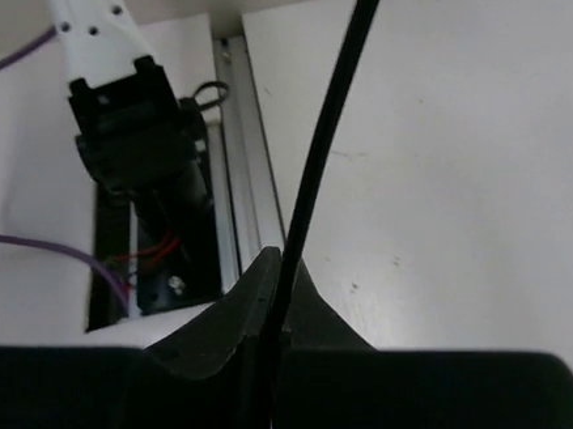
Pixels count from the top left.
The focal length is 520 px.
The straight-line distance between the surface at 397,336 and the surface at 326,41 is 360 millimeters.
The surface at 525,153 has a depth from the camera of 460 millimeters.
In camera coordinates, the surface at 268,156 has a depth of 505 millimeters.
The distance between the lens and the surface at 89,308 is 422 millimeters.
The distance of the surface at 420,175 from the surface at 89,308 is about 304 millimeters.
